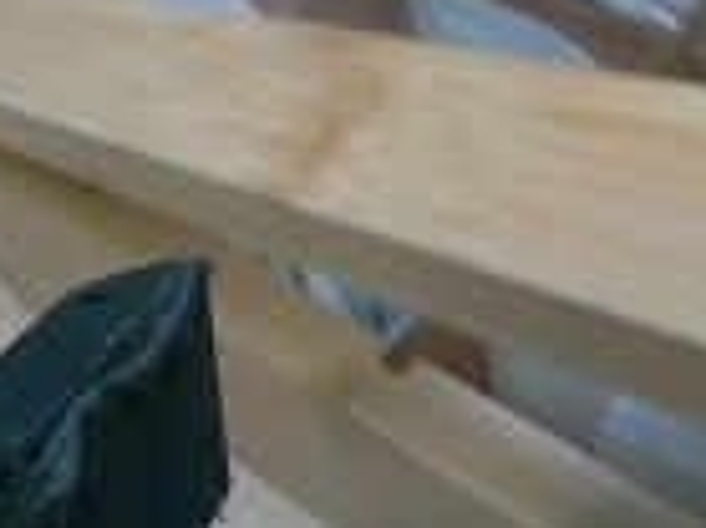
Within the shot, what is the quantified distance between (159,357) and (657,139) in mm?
43

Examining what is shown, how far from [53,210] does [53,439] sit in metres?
0.130

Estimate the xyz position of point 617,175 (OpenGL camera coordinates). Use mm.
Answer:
(21, 7, -88)

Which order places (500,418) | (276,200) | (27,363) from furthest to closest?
(500,418) > (276,200) > (27,363)

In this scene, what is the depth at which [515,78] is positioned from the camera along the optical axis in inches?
4.07

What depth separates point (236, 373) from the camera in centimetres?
17.7

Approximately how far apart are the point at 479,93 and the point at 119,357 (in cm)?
4.2

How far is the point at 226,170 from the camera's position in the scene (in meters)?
0.113

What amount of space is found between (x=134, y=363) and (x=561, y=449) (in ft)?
0.217

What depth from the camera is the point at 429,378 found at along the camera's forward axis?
0.146 meters

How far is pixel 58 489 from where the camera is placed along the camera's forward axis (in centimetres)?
7.2

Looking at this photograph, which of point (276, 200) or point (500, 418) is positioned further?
point (500, 418)

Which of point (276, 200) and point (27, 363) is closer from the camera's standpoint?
point (27, 363)

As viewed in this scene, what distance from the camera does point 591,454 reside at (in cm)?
13.4

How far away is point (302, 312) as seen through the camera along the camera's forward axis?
0.526 feet

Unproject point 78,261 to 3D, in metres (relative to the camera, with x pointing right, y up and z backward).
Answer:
(-0.048, 0.000, -0.210)

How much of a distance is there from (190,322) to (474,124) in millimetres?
31

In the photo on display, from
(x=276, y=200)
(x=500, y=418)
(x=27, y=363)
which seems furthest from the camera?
(x=500, y=418)

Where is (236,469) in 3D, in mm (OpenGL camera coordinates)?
(-24, -44, -238)

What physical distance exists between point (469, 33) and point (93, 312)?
0.415 ft

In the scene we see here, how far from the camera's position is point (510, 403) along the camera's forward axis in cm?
14.6

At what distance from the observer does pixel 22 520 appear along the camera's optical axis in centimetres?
6.8
